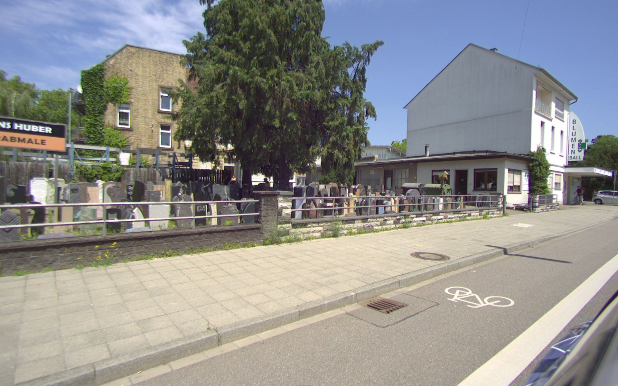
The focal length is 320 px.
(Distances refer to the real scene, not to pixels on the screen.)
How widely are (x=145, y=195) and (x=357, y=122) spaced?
8230 millimetres

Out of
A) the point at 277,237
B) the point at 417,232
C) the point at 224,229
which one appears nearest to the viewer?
the point at 224,229

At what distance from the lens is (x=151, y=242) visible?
18.2 ft

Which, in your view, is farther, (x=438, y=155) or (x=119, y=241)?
(x=438, y=155)

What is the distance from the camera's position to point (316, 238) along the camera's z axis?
7.92 metres

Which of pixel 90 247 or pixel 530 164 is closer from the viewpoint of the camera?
pixel 90 247

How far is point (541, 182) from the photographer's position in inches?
933

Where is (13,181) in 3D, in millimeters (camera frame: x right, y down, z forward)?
(-12912, -325, 14147)

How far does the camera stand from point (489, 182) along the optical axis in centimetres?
2197

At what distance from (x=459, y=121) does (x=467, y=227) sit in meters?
22.1

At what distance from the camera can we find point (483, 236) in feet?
30.7

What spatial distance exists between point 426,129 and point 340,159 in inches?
1022

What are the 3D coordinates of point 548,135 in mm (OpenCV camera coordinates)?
(19825, -4234, 26002)

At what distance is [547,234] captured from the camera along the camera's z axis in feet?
34.0

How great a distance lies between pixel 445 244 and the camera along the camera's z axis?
795cm

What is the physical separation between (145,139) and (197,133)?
16111 millimetres

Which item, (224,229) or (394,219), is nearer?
(224,229)

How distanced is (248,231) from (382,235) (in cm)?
384

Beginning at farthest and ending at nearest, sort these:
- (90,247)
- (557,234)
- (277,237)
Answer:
(557,234) → (277,237) → (90,247)

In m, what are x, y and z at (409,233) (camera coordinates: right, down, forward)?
(3.04, 1.23, 9.24)

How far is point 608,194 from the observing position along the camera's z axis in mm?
35886

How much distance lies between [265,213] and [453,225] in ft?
23.9

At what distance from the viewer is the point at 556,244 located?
887 cm
